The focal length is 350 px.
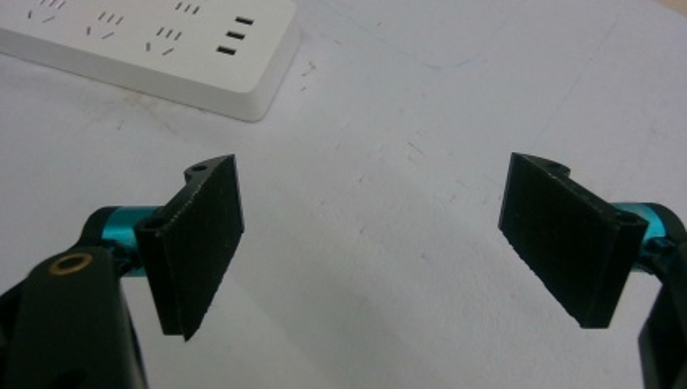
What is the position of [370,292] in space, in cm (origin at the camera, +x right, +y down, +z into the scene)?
(1.5, 5.4, 19.2)

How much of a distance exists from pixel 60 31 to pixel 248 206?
0.544 feet

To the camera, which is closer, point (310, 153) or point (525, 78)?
point (310, 153)

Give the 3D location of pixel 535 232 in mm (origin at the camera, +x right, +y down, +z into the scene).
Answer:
(52, 10, 95)

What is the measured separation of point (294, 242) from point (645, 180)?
0.754 feet

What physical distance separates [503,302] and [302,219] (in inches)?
4.76

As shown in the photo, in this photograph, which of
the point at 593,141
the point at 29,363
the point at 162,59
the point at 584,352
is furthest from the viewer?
the point at 593,141

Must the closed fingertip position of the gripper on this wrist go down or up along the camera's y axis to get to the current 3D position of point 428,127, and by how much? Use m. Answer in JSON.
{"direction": "up", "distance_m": 0.052}

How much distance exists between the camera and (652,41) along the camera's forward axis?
0.928ft

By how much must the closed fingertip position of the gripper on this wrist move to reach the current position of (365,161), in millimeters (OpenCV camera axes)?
(5, -27, 113)

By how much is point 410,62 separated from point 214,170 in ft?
0.684

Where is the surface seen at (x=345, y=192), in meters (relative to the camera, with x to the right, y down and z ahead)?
(0.002, -0.001, 0.216)

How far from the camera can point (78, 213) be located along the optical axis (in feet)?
0.666

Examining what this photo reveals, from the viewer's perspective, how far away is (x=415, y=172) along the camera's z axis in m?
0.223

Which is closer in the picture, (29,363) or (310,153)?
(29,363)

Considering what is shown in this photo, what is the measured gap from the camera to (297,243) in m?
0.201

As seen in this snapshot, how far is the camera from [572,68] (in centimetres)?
26.7

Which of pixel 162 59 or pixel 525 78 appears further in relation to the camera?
pixel 525 78

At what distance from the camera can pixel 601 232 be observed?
7.3 cm

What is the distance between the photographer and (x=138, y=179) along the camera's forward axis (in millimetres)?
214

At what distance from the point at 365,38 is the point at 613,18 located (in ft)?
0.695

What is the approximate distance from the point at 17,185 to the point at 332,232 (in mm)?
191

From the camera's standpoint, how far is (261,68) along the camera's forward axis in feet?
0.706

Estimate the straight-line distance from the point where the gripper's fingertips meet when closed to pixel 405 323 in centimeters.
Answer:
9.9

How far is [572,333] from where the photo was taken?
0.187m

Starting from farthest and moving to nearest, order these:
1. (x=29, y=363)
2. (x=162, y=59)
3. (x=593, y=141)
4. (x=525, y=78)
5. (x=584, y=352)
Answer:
(x=525, y=78) → (x=593, y=141) → (x=162, y=59) → (x=584, y=352) → (x=29, y=363)

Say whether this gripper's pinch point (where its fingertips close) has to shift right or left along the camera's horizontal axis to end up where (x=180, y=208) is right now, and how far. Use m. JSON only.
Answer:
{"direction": "left", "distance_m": 0.045}
